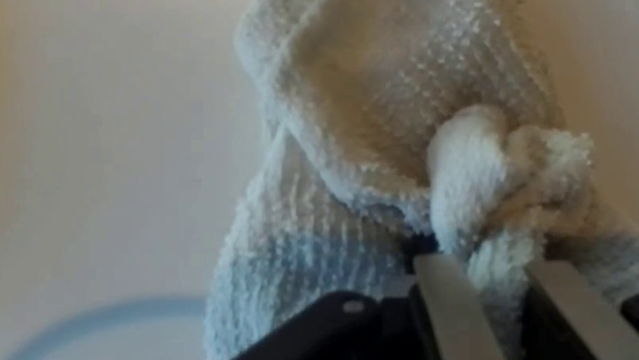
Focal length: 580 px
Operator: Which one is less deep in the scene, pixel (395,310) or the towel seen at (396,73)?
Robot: pixel (395,310)
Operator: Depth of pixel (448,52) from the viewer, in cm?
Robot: 14.2
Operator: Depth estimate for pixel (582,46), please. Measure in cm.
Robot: 17.8
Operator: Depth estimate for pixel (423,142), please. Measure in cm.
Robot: 14.4
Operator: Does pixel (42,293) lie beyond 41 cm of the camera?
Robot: No
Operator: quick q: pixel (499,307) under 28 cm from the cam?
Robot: Yes
